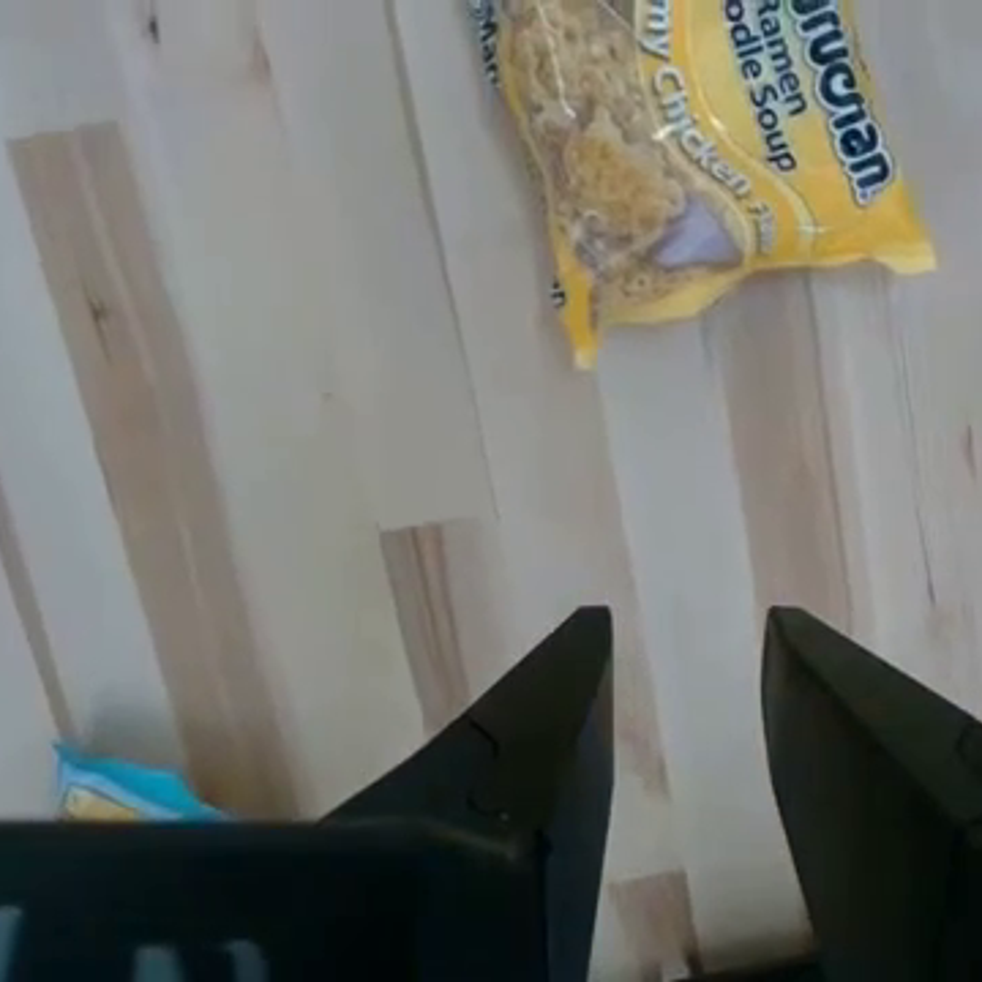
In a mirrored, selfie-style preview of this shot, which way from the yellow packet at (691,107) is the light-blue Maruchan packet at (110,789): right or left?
right
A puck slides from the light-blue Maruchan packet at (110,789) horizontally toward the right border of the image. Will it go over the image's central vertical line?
yes
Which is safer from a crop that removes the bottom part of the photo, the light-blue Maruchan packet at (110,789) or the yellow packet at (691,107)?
the yellow packet
